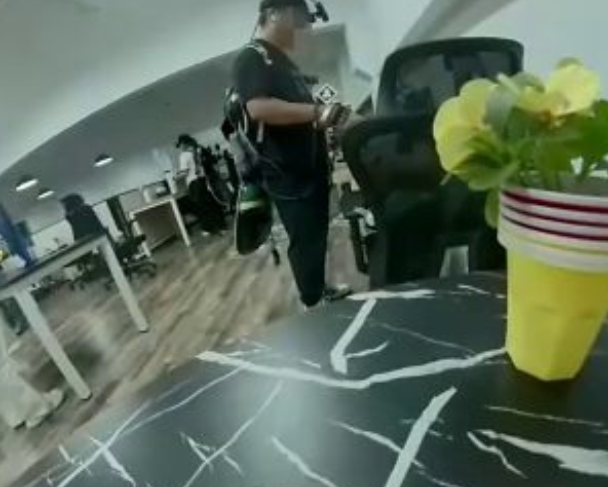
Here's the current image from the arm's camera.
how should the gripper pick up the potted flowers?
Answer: Grip the cup gently around its sides, keeping it upright and clear of the petals.
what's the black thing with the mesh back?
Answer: an office chair
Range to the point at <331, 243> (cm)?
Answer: Approximately 293 centimeters.
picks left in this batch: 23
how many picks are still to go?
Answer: 23 picks
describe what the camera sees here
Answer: An office with a wooden floor, where a person in dark clothes with head-mounted gear stands beyond a black marble-patterned table holding yellow flowers in a cup.
